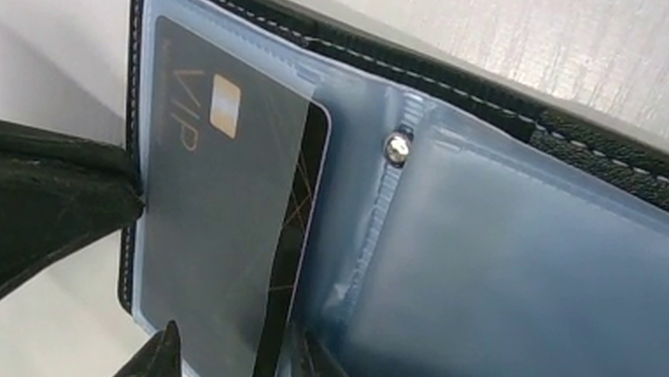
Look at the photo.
Question: Where, left or right, would the black credit card at (233, 155) be in a left-right mirrored copy of the picture?
[A] left
[B] right
Answer: B

Question: Imagine wiping the image blank with a sideways stroke beginning at the right border. Does the black credit card at (233, 155) vanish ahead of the centre point?
[A] no
[B] yes
Answer: A

Question: Suppose a half-photo thumbnail must include the part of the card holder at (542, 286). Which half, right or left, should it show?
[A] left
[B] right
Answer: B

